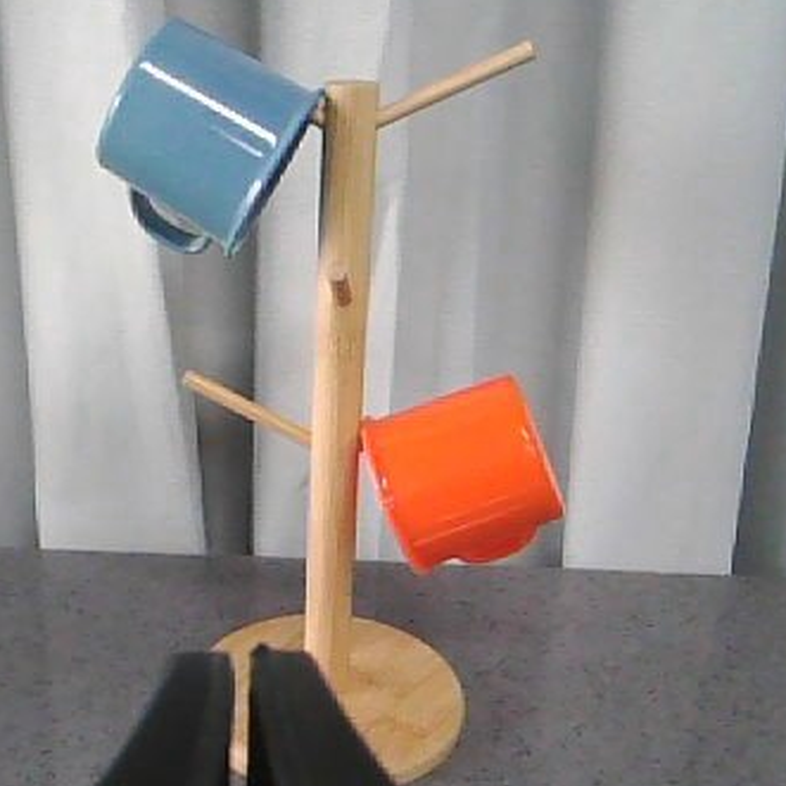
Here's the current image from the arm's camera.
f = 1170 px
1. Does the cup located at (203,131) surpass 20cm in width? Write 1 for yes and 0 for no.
0
